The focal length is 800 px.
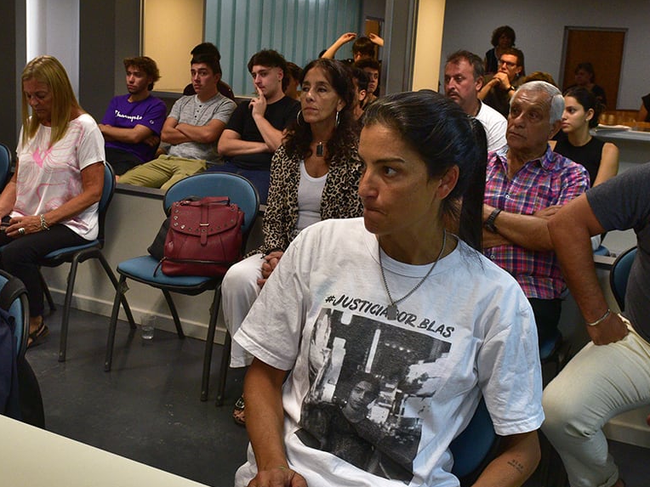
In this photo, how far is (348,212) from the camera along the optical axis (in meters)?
2.94

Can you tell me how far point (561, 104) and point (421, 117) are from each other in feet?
5.18

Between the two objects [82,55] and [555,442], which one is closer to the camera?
[555,442]

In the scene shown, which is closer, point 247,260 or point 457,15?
point 247,260

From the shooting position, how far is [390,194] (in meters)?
1.41

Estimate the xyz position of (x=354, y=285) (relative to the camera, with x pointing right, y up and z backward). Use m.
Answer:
(0.05, -0.08, -1.47)

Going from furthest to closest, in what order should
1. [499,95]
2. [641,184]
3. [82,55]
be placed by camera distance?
[82,55], [499,95], [641,184]

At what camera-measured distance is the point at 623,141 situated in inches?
231

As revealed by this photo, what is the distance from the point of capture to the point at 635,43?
9.01m

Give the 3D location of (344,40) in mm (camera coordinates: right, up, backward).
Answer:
(124, 1340, -5225)

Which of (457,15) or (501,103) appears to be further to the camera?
(457,15)

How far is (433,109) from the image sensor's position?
1.43 metres

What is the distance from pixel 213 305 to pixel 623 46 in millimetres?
7386

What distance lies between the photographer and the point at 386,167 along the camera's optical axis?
4.66ft

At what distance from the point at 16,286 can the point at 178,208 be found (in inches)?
59.3

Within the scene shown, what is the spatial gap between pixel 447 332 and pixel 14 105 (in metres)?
9.28

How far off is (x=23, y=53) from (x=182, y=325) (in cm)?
687

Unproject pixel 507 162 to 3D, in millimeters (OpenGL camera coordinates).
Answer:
(654, 293, -2935)

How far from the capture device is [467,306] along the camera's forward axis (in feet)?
4.66

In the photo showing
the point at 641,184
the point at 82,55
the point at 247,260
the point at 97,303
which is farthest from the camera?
the point at 82,55

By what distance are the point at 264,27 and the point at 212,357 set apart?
526cm

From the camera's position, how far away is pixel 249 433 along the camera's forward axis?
145 centimetres

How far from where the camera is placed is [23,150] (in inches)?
141
